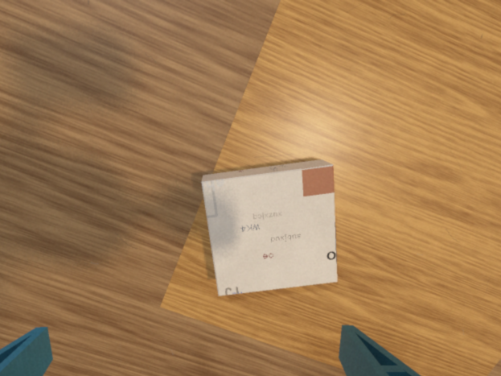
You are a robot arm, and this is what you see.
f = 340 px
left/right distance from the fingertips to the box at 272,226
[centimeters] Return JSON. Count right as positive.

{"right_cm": 4.3}

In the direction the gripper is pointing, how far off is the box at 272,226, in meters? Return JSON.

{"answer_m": 0.109}

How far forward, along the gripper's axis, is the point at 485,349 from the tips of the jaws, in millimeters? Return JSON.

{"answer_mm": 140}

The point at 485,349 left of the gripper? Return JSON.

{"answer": false}

